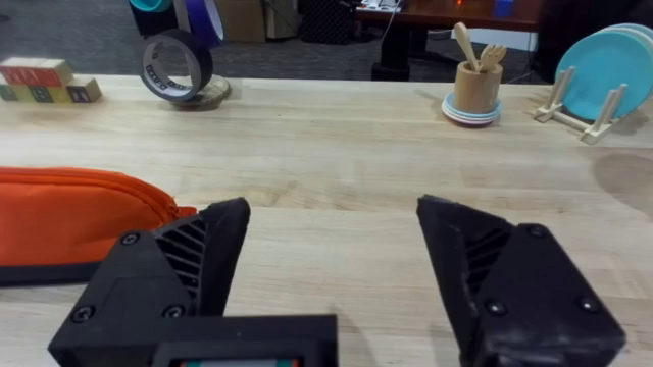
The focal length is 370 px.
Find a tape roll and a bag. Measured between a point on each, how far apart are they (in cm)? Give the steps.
Tape roll: at (176, 92), depth ≈ 55.6 cm
Bag: at (68, 207), depth ≈ 30.1 cm
Offset across the image ≈ 15.3 cm
Depth offset = 55.6 - 30.1 = 25.5 cm
Straight-line distance = √(offset across the image² + depth offset²) = √(15.3² + 25.5²) = 29.7 cm
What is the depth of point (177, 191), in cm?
42.7
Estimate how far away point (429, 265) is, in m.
0.346
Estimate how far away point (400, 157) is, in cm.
47.4
